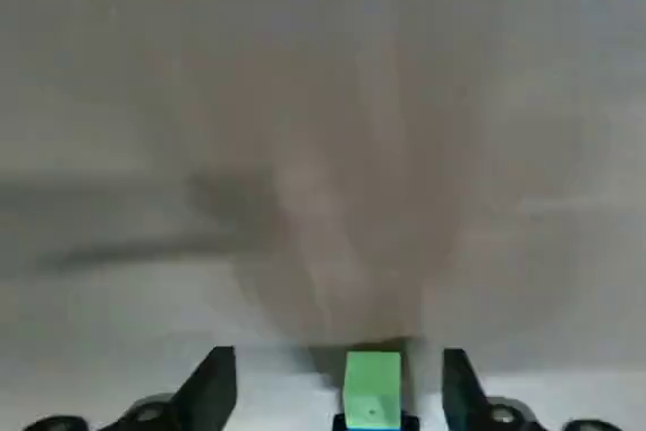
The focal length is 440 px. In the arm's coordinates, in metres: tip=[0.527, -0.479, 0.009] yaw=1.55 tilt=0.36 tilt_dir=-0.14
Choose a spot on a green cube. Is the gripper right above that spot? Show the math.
Green cube: pixel (372, 389)
Going straight down, the gripper lands at: (341, 362)
Error right in the picture ≈ 0.011 m
Error up in the picture ≈ 0.000 m
Picture right, in the arm's axes = (cos(yaw), sin(yaw)) = (cos(1.55), sin(1.55)) = (0.021, 1.000)
Picture up, in the arm's axes = (-sin(yaw), cos(yaw)) = (-1.000, 0.021)
Move = error right × picture right + error up × picture up = 0.011 × (0.021, 1.000) + 0.000 × (-1.000, 0.021) = (0.000, 0.011) m
New position = tip + move = (0.527, -0.479) + (0.000, 0.011) = (0.527, -0.468) m
Distance to move = √(0.000² + 0.011²) = 0.011 m
Lined up (within 0.02 m)? 0.011 < 0.02, so yes
